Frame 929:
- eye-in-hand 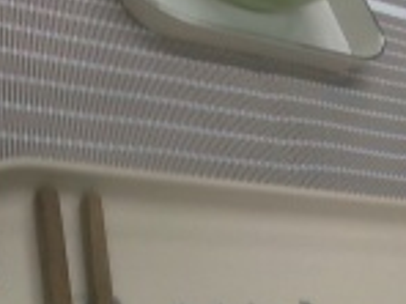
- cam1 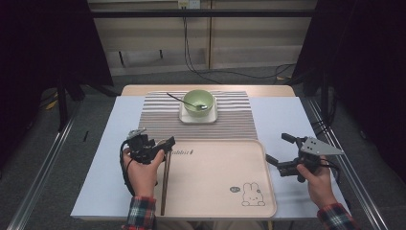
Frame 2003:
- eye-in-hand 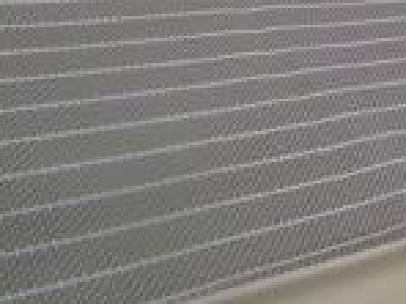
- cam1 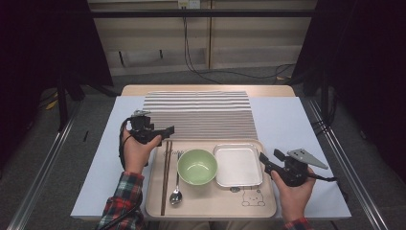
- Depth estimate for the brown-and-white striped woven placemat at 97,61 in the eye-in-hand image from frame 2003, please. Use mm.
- 224 mm
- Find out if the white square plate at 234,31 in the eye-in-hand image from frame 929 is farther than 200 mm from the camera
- yes
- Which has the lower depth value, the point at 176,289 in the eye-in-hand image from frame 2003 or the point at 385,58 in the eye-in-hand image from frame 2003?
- the point at 176,289 in the eye-in-hand image from frame 2003
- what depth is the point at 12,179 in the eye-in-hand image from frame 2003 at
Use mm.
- 184 mm
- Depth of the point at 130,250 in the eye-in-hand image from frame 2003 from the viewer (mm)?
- 185 mm
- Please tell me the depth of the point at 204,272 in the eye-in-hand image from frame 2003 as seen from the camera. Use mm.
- 190 mm
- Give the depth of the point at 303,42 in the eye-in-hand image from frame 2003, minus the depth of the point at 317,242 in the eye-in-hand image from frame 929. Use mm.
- 45 mm
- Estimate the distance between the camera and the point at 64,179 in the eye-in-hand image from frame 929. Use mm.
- 179 mm
